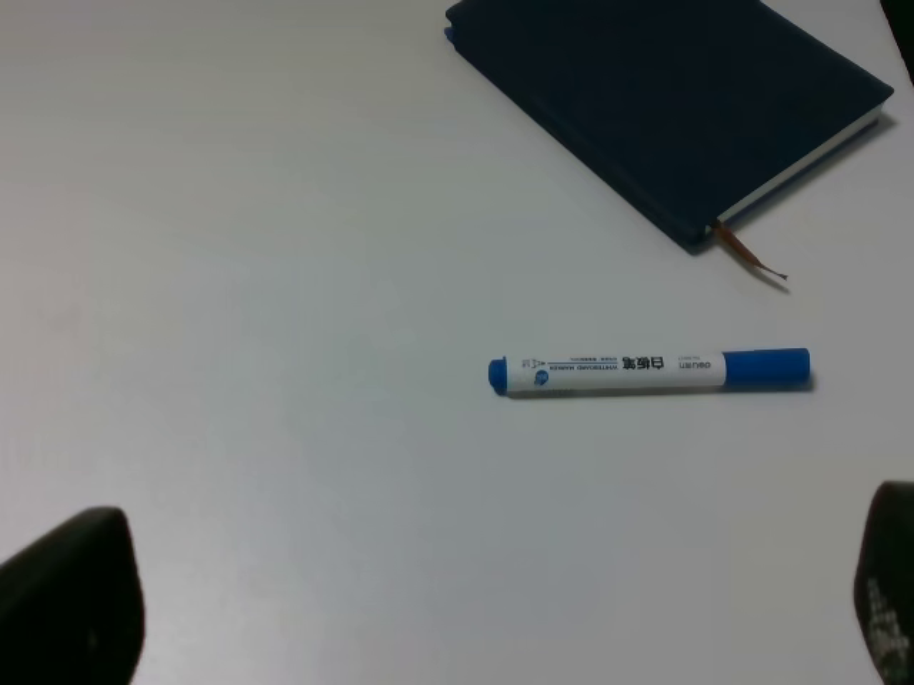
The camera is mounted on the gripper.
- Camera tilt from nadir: 34 deg
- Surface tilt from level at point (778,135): 2 deg
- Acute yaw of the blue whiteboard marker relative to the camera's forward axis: 87 deg
